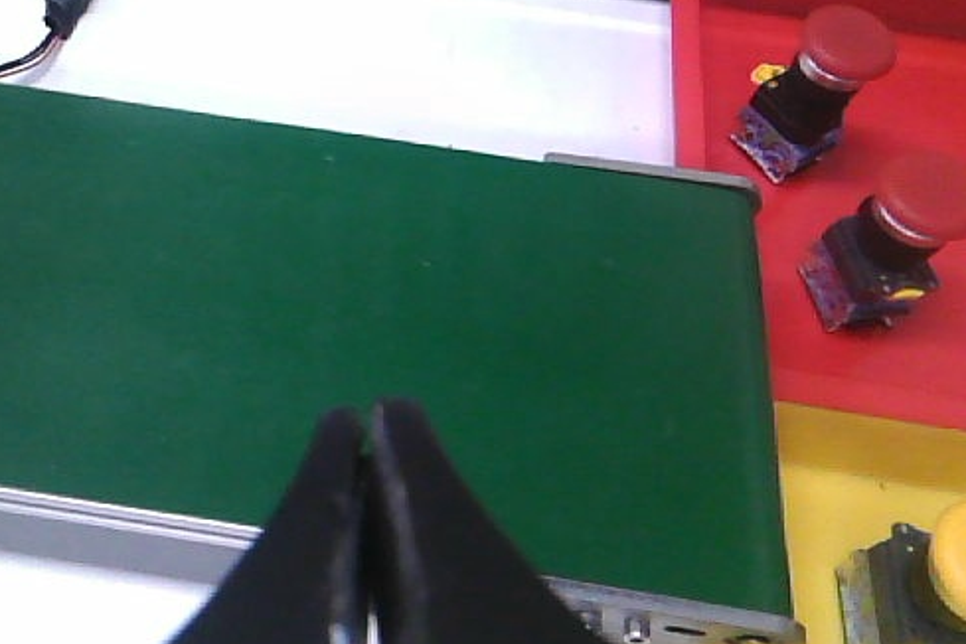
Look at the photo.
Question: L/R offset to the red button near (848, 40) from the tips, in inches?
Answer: right by 7.4 inches

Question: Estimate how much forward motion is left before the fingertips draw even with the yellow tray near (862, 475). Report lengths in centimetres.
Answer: 20.9 centimetres

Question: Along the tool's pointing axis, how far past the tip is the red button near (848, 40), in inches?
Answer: 11.5 inches

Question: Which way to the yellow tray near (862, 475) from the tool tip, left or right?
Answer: right

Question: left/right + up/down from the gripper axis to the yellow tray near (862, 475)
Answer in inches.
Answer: right by 7.1 inches, down by 5.7 inches

